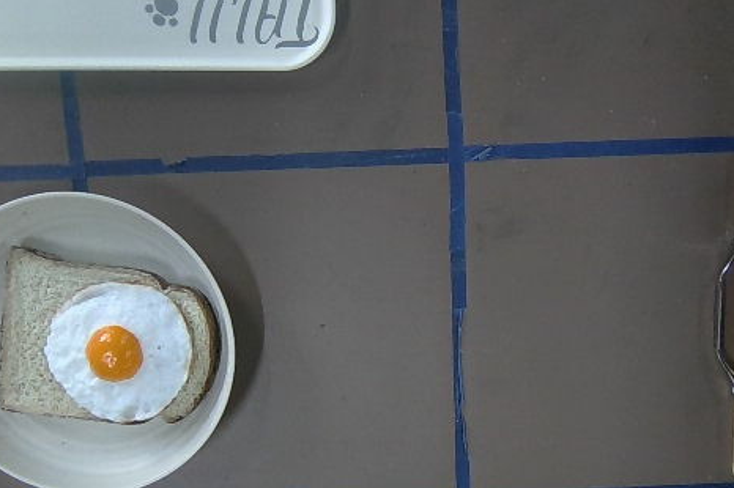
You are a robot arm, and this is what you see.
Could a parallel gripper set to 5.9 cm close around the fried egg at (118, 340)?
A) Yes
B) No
B
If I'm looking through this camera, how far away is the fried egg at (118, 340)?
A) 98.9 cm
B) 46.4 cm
B
